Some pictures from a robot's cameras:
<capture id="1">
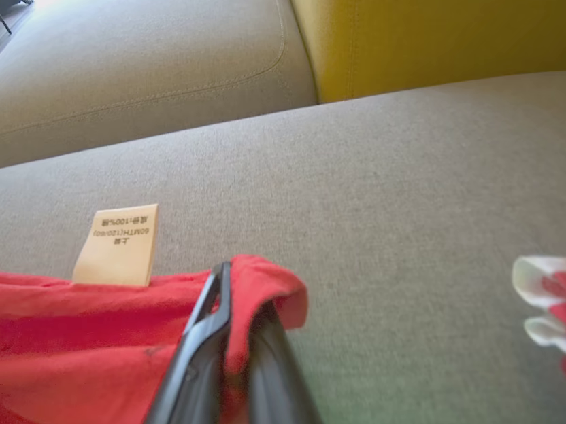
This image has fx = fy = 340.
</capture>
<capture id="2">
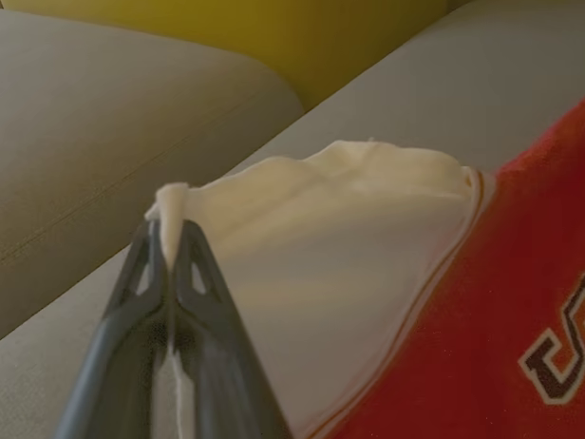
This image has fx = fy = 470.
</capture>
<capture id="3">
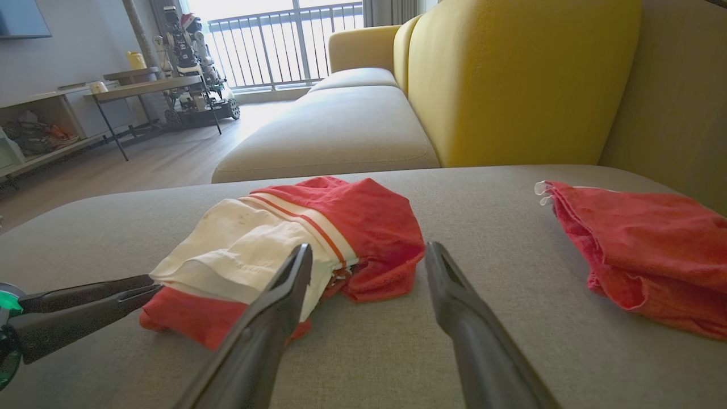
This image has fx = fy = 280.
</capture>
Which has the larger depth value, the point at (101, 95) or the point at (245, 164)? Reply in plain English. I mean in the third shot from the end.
Farther: the point at (101, 95)

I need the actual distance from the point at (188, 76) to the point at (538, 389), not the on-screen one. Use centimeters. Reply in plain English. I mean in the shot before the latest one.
About 48.0 cm apart.

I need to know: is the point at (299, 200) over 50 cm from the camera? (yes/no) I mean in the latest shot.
No

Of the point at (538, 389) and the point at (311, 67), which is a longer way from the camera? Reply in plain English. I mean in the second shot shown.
The point at (311, 67), I'd say.

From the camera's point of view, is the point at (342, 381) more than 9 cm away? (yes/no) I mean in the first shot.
Yes

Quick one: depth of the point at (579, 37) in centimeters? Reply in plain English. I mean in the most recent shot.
Looks like 45.3 cm.

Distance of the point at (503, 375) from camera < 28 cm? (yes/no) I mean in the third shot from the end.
Yes

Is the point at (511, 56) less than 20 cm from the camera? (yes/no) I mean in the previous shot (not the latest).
No

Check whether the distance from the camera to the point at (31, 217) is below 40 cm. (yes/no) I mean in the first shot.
Yes

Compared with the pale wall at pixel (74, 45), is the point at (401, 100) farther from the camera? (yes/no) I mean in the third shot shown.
No

